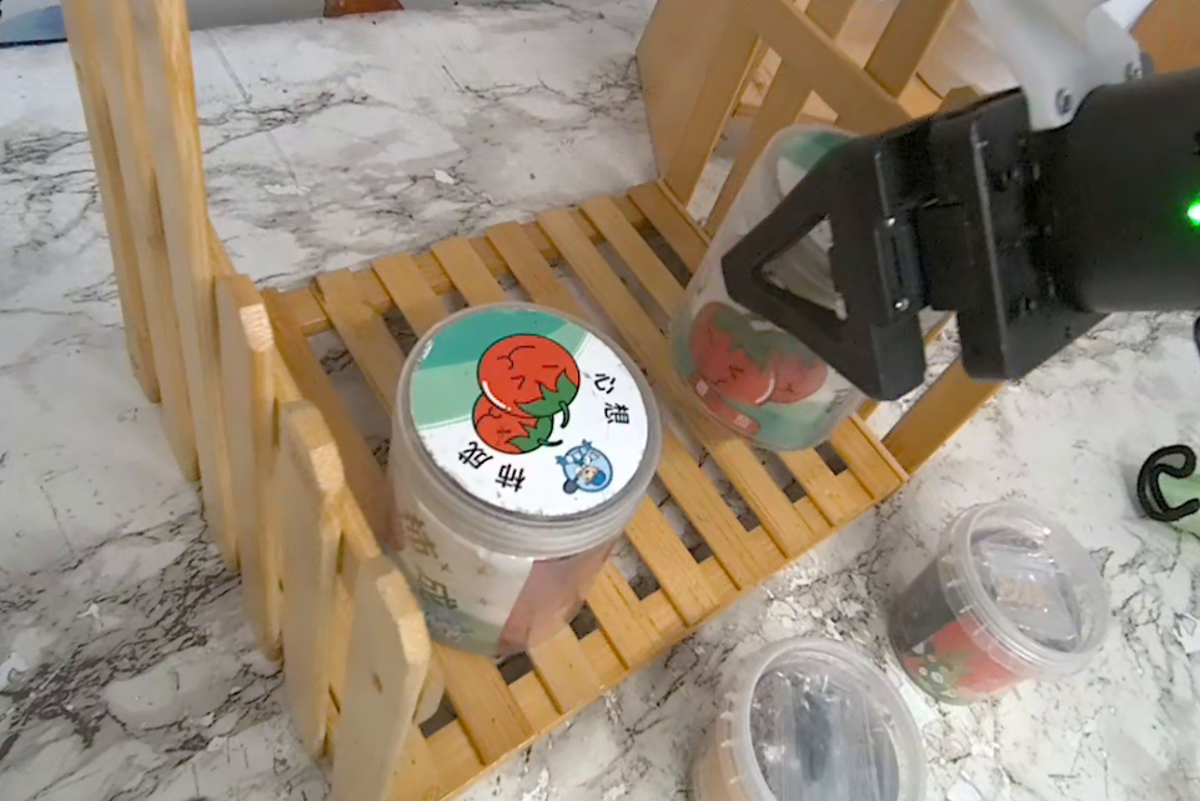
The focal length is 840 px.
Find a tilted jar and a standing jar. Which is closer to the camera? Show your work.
Tilted jar: at (756, 390), depth ≈ 31.1 cm
Standing jar: at (523, 412), depth ≈ 25.6 cm
Compare the depths: 25.6 < 31.1
Closer to the camera: standing jar
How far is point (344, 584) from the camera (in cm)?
18.6
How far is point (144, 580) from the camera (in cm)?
30.1
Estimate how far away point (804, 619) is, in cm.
37.4
